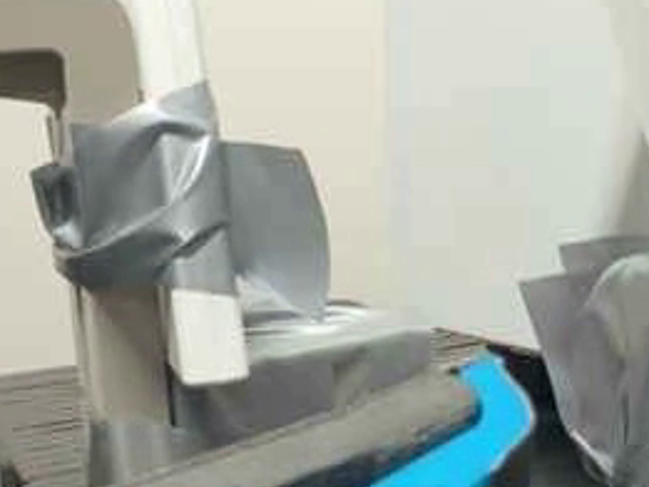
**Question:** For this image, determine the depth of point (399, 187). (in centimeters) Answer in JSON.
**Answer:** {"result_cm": 75.6}

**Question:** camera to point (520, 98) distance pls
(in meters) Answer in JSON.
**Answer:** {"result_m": 0.645}

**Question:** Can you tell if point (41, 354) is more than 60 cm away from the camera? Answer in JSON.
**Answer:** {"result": true}

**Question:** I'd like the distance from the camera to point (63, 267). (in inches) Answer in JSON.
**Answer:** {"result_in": 13.7}

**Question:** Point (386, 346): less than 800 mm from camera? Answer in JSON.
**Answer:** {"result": true}

